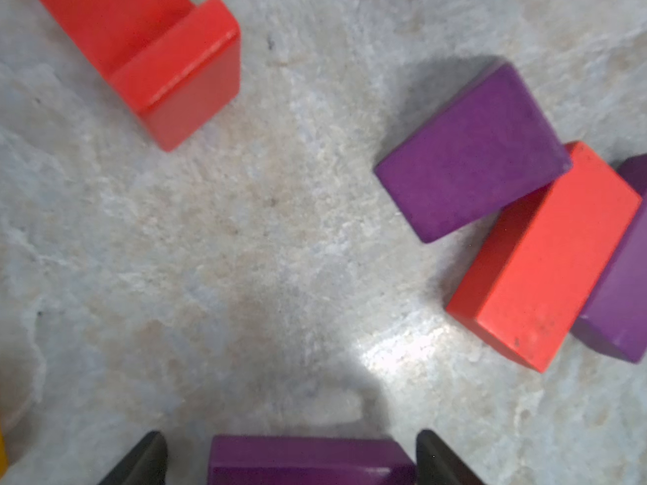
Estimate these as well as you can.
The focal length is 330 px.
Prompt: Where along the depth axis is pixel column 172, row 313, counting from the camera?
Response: It's roughly 91 millimetres from the lens.

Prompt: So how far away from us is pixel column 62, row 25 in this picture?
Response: Around 74 millimetres.

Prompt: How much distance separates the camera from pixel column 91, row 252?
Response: About 86 millimetres from the camera.

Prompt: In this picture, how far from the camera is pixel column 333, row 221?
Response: Roughly 103 millimetres from the viewpoint.

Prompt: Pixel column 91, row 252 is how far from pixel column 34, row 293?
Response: Around 18 millimetres.

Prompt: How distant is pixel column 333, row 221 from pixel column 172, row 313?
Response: Approximately 53 millimetres.

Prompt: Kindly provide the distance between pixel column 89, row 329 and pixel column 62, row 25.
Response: 71 millimetres or so.

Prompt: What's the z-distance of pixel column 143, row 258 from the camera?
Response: 89 millimetres from the camera.

